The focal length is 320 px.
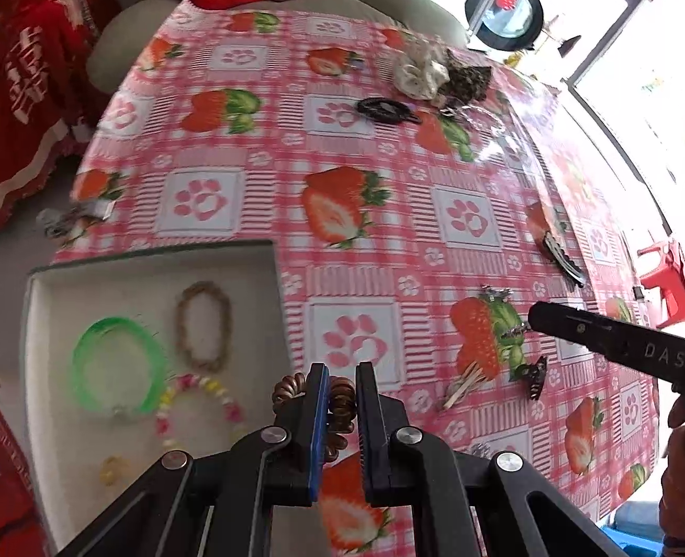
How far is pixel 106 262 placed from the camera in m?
0.19

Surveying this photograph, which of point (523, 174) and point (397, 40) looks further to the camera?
point (397, 40)

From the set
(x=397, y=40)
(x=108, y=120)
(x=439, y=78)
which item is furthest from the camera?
(x=397, y=40)

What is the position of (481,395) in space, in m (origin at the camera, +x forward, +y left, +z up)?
(0.242, -0.117, -0.098)

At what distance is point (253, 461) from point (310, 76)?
1.337ft

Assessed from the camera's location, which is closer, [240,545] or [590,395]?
[240,545]

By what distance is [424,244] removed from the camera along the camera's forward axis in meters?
0.28

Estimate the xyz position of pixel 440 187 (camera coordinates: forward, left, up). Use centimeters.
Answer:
(31.5, -10.1, 9.5)

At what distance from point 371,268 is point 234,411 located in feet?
0.50

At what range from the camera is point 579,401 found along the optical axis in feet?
0.85

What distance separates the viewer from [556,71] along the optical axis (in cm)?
151.7

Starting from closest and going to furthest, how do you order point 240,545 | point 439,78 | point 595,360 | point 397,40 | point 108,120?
point 240,545, point 108,120, point 595,360, point 439,78, point 397,40

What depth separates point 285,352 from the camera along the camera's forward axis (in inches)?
8.57

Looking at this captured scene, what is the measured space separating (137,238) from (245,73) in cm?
24.7

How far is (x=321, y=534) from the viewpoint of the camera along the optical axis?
173 mm

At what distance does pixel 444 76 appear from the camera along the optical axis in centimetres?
34.7

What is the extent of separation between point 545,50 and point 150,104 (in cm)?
237.1

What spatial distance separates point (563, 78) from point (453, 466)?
271.6 centimetres

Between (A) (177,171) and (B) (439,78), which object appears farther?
(B) (439,78)

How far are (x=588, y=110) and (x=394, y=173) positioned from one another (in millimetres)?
2402

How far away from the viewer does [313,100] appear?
0.33 metres

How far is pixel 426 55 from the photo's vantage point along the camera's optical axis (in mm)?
350

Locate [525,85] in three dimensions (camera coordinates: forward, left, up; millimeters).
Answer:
(493, -370, 396)
